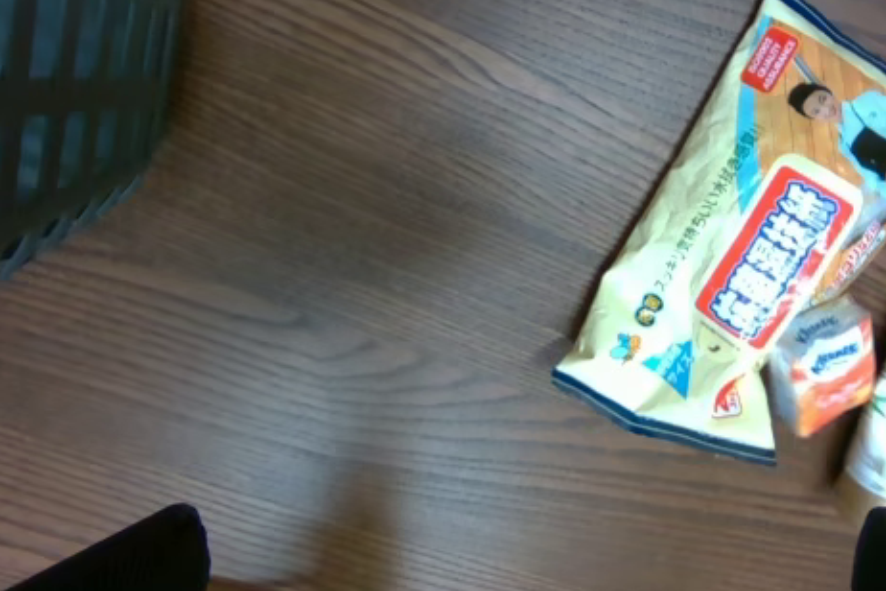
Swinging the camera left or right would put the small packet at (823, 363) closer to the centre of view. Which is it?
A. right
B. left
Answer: A.
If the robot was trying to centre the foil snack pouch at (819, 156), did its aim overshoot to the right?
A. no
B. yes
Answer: A.
